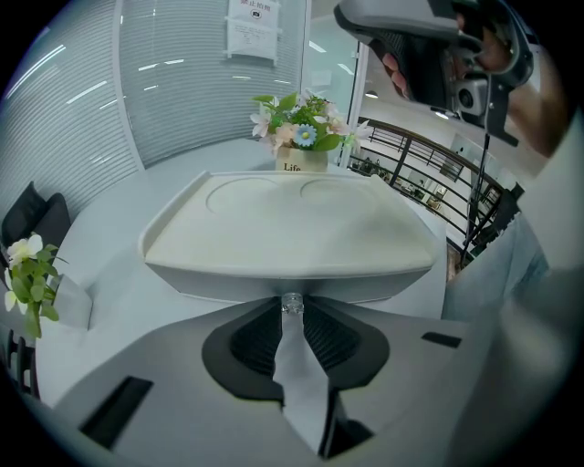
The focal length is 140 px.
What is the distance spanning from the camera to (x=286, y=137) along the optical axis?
0.234 metres

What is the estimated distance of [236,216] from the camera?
114 millimetres

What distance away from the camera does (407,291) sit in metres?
0.139

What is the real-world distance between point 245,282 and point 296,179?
5.09 inches

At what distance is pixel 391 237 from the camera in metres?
0.116

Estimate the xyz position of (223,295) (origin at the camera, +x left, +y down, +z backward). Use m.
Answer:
(0.069, 0.065, -0.123)

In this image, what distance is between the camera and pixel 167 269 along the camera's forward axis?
83 mm

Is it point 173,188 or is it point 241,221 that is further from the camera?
point 173,188

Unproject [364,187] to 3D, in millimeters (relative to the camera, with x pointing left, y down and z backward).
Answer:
(-93, -57, -159)

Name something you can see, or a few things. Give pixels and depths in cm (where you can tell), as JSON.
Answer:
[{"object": "box", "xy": [287, 228], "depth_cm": 10.7}, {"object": "small clear knob", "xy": [292, 303]}]

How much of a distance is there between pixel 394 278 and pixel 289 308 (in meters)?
0.100

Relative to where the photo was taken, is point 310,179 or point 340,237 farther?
point 310,179

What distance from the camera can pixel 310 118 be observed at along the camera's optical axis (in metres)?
0.198

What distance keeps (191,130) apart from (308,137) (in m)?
0.729

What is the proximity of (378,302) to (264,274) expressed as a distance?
13.7cm

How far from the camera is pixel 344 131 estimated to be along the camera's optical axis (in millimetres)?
196

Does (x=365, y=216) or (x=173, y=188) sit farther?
(x=173, y=188)

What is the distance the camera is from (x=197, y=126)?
526 mm
